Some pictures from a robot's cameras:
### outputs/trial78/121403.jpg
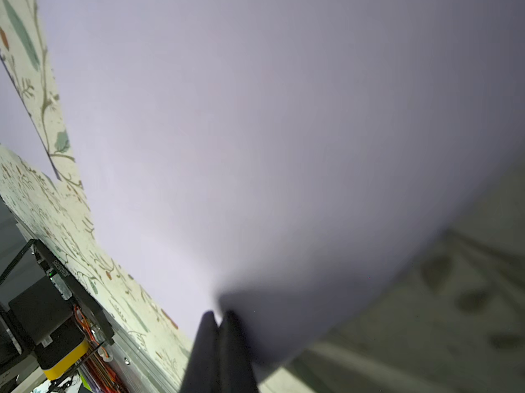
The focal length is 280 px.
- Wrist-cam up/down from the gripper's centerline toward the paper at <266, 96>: Up.
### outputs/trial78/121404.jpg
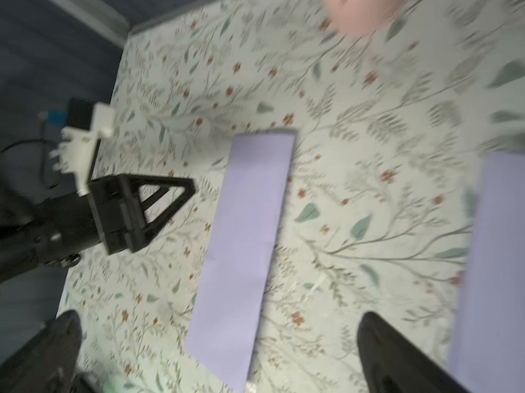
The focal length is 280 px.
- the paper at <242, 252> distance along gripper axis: 24.1 cm.
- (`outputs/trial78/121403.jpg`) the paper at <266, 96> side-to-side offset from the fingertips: 0.7 cm to the right.
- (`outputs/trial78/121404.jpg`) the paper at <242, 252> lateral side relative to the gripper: Right.
